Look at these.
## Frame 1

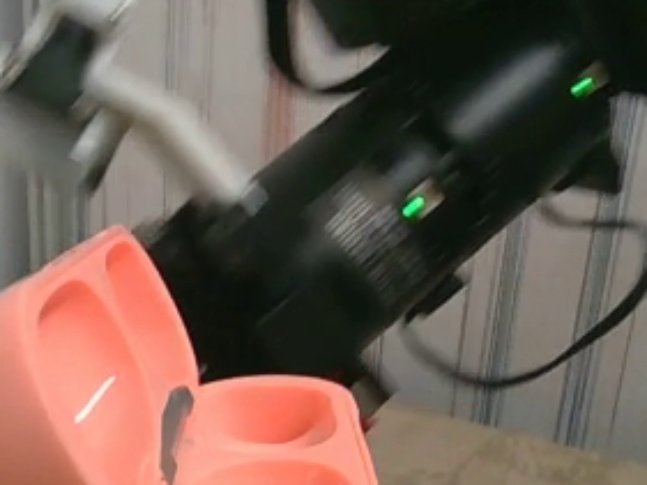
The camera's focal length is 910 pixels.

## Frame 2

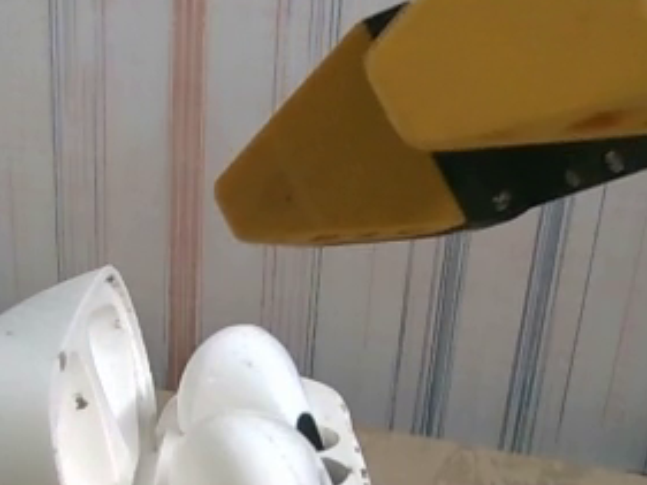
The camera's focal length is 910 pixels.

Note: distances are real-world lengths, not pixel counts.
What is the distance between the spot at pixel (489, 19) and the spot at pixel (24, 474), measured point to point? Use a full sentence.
The straight-line distance between the spot at pixel (489, 19) and the spot at pixel (24, 474) is 7.9 cm.
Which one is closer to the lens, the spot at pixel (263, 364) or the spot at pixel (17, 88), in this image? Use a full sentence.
Between the spot at pixel (263, 364) and the spot at pixel (17, 88), the one closer to the camera is the spot at pixel (263, 364).
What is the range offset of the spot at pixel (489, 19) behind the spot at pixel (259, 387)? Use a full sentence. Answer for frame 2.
Relative to the camera, the spot at pixel (489, 19) is deeper than the spot at pixel (259, 387) by 2.2 cm.
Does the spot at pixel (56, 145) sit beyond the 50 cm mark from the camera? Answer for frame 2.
Yes
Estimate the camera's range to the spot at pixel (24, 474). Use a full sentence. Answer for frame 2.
The camera depth at the spot at pixel (24, 474) is 7.3 cm.
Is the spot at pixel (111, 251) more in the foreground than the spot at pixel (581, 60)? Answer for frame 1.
Yes
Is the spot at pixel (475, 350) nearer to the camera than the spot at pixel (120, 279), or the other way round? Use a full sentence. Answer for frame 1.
Of the spot at pixel (120, 279) and the spot at pixel (475, 350), the one in front from the camera's view is the spot at pixel (120, 279).
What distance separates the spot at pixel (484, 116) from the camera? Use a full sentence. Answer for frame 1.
From the look of it, the spot at pixel (484, 116) is 24.1 cm from the camera.
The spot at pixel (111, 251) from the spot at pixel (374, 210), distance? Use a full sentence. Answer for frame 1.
The direct distance between the spot at pixel (111, 251) and the spot at pixel (374, 210) works out to 14.2 cm.
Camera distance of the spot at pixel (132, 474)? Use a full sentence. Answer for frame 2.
The spot at pixel (132, 474) is at a depth of 8.6 cm.
